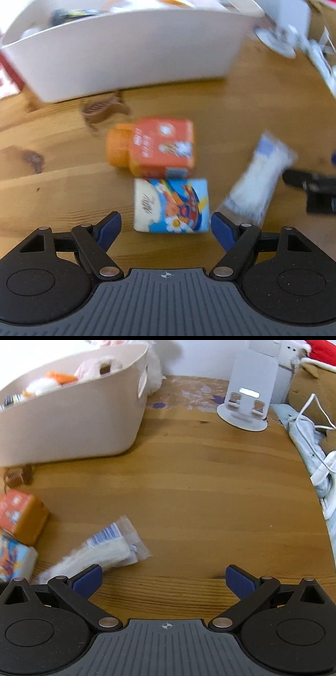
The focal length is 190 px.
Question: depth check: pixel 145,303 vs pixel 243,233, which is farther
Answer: pixel 243,233

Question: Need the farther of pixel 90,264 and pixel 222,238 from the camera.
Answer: pixel 222,238

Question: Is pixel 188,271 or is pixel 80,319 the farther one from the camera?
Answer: pixel 188,271

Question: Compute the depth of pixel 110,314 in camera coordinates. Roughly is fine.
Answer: 4 centimeters

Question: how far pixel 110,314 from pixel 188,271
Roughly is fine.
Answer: 3 centimeters

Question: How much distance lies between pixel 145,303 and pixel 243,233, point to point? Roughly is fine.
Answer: 6 centimeters

